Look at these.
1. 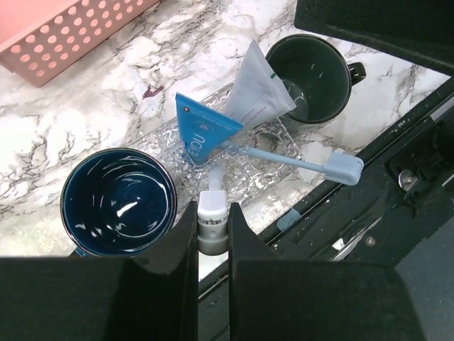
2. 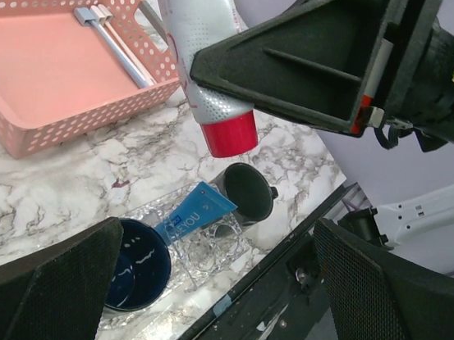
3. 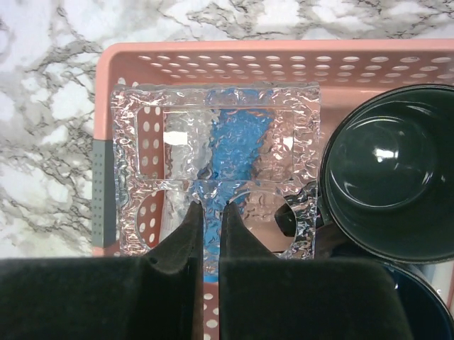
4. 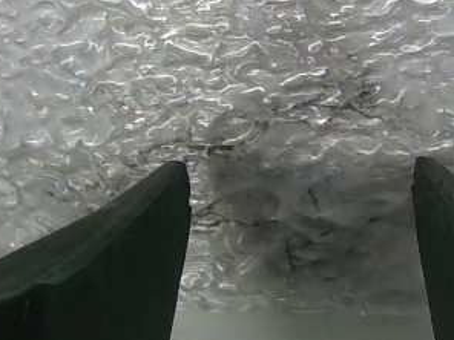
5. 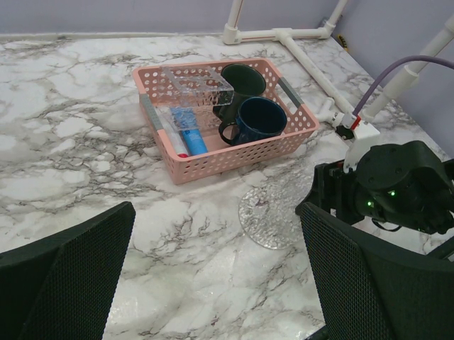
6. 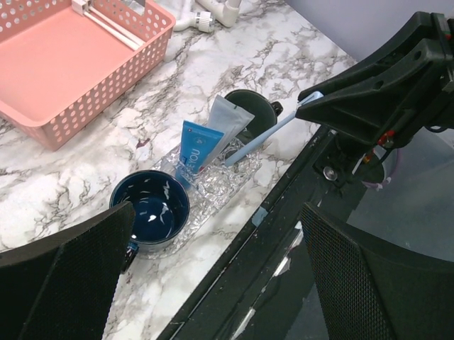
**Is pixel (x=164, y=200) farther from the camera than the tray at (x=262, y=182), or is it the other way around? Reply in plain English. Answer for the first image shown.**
The more distant is pixel (x=164, y=200).

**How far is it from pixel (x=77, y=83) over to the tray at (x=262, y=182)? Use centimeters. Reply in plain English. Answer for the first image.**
23.7 cm

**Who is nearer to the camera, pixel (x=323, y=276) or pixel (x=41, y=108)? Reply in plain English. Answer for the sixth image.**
Pixel (x=323, y=276) is nearer.

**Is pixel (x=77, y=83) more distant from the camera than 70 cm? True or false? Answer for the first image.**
False

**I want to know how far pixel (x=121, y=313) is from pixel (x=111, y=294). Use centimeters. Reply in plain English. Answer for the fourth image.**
My estimate is 0.7 cm.

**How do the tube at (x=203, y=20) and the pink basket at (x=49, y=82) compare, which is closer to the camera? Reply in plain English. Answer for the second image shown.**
The tube is nearer the lens.

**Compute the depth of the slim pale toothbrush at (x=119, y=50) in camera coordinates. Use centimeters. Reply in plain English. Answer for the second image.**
Estimated at 53.3 cm.

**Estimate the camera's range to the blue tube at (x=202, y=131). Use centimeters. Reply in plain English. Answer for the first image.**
Its depth is about 19.9 cm.

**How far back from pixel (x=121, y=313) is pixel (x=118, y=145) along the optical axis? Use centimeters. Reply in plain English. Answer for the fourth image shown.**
Close to 6.7 cm.

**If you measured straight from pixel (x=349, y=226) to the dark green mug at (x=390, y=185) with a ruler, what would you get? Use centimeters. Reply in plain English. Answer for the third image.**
~8.6 cm

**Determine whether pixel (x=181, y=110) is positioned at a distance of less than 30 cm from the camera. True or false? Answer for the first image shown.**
True

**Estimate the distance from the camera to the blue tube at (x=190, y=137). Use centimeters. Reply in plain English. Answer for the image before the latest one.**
The camera is 49.4 cm from the blue tube at (x=190, y=137).

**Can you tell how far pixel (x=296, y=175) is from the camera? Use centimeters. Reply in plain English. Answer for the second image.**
It's about 70.9 cm away.

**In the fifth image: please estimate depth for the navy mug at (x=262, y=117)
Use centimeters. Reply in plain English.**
53.2 cm.

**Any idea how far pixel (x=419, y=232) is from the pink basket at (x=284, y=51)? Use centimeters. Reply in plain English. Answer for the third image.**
Best guess: 13.2 cm.

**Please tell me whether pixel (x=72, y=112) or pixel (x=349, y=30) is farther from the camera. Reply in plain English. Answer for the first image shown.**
I think pixel (x=72, y=112).

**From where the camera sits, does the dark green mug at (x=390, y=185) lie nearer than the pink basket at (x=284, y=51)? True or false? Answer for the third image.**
False

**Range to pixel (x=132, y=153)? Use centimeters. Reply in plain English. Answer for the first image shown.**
I'd say 22.8 cm.

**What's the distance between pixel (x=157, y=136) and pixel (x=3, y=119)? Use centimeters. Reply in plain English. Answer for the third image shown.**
~29.8 cm

